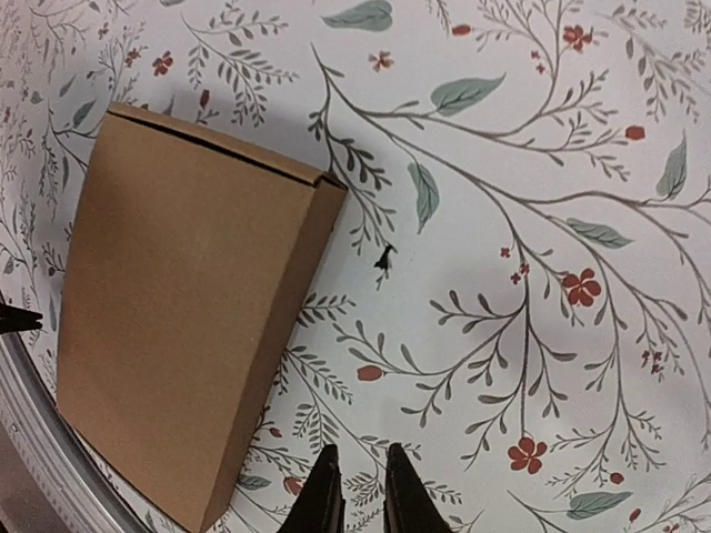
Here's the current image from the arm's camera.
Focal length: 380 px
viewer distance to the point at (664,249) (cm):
12
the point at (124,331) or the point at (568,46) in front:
point at (568,46)
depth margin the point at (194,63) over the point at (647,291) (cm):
5
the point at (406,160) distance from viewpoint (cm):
15
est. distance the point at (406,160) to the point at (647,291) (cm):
11
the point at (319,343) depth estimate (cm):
16
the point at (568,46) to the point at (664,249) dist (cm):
9
